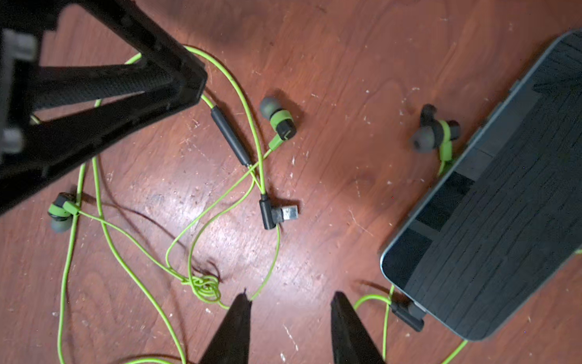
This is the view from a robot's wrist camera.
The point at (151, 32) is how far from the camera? Roughly 8.8 cm from the viewpoint.
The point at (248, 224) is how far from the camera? Roughly 16.6 cm from the viewpoint.
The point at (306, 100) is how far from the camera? Roughly 14.6 cm from the viewpoint.
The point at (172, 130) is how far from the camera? Roughly 16.1 cm from the viewpoint.
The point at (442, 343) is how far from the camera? Roughly 16.4 cm from the viewpoint.
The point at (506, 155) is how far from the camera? Roughly 13.0 cm from the viewpoint.
